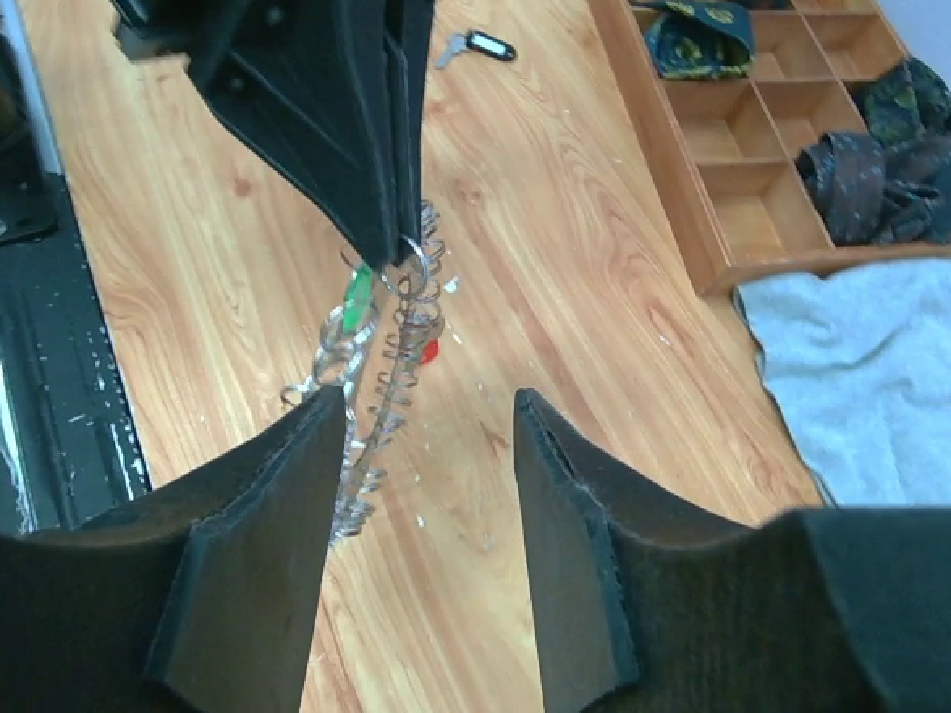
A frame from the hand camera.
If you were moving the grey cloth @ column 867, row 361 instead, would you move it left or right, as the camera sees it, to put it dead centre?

Left

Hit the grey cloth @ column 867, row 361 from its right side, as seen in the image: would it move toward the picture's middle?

Yes

